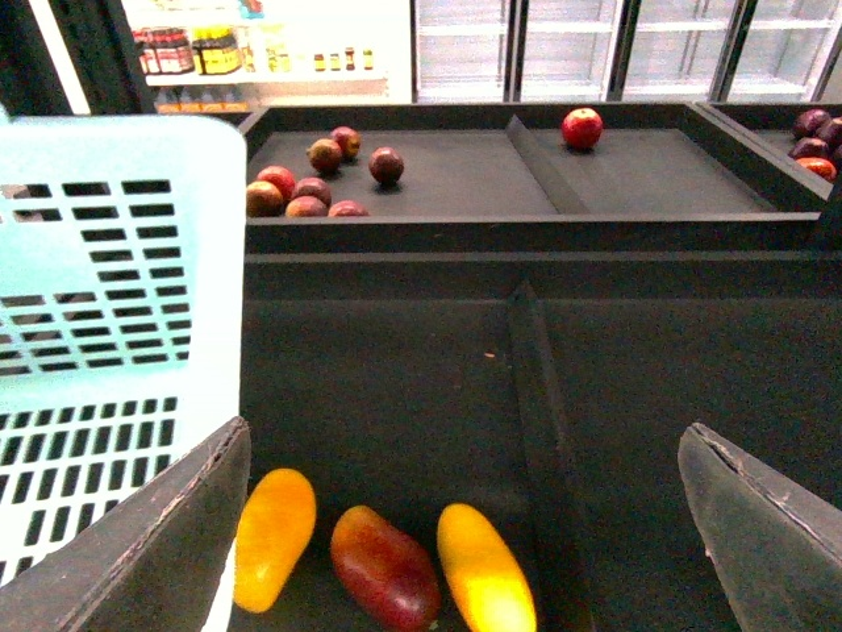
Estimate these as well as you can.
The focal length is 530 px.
- If a tool must reach the yellow mango at (x=486, y=573) from the side not facing the orange mango at (x=274, y=537), is that left or right, from the camera's view?
= right
- A card covers exactly one half of the image, left or right. Which half must it be if the orange mango at (x=274, y=537) is hidden?
= left
- Scanning the camera image from right to left, does the yellow mango at (x=486, y=573) show up earlier than the gripper?
= yes
